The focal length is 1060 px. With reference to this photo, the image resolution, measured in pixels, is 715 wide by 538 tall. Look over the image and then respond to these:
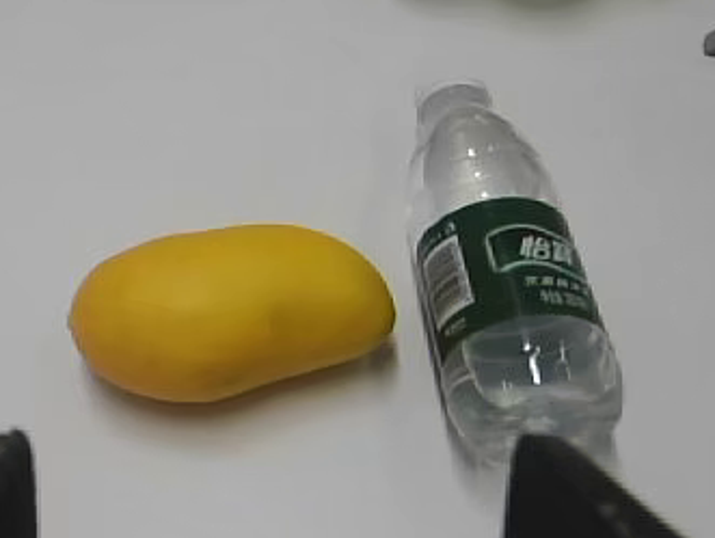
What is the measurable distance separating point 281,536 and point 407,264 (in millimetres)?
132

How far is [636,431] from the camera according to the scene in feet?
1.327

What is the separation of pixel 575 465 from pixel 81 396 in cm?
31.8

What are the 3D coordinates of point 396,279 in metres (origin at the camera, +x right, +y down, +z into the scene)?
(0.016, 0.004, 0.444)

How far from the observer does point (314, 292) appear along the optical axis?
0.382 metres

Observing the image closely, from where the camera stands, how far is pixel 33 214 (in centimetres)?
45.9

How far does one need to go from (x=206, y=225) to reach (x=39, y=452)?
0.408ft

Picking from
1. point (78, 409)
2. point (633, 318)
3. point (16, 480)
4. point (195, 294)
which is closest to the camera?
point (16, 480)

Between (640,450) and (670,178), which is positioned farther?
(670,178)

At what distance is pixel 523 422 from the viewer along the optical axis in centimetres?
36.9

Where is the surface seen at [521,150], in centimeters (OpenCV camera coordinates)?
(6.4, -4.7, 42.6)

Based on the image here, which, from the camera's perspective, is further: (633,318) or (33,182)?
(33,182)

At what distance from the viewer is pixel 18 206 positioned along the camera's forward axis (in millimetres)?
461

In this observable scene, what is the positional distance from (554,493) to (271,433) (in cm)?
29.8

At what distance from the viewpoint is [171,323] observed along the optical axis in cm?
36.5

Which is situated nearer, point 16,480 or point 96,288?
point 16,480

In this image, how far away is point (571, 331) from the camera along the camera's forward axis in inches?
14.48

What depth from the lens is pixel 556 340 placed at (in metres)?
0.367

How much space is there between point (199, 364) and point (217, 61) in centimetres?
21.2

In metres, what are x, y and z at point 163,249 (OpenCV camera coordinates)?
(-0.071, -0.007, 0.386)

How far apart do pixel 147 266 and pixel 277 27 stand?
213 mm

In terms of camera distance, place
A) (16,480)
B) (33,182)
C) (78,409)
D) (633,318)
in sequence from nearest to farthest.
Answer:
(16,480), (78,409), (633,318), (33,182)

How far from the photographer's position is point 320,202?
0.470 metres
